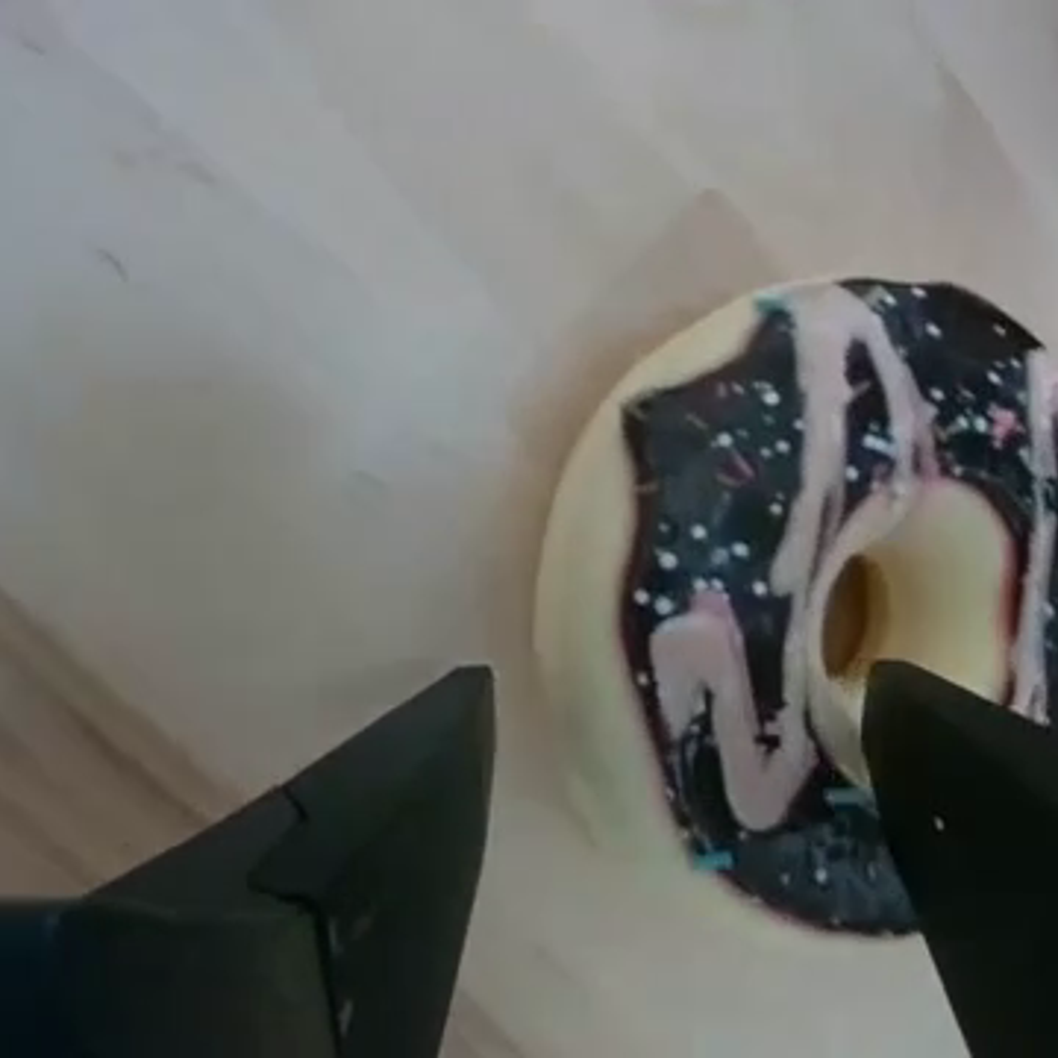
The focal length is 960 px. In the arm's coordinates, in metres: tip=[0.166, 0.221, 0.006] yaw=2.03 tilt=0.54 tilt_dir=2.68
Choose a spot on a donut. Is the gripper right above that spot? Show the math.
Donut: pixel (865, 601)
Where the gripper would land: (693, 703)
Offset right in the picture ≈ 0.029 m
Offset up in the picture ≈ 0.010 m
Picture right, in the arm's axes = (cos(yaw), sin(yaw)) = (cos(2.03), sin(2.03)) = (-0.443, 0.896)
Picture up, in the arm's axes = (-sin(yaw), cos(yaw)) = (-0.896, -0.443)
Move = offset right · picture right + offset up · picture up = 0.029 · (-0.443, 0.896) + 0.010 · (-0.896, -0.443) = (-0.022, 0.022) m
Goal = tip + move = (0.166, 0.221) + (-0.022, 0.022) = (0.144, 0.243) m
Length of the move = √((-0.022)² + 0.022²) = 0.031 m
Lined up (within 0.02 m)? 0.031 ≥ 0.02, so no
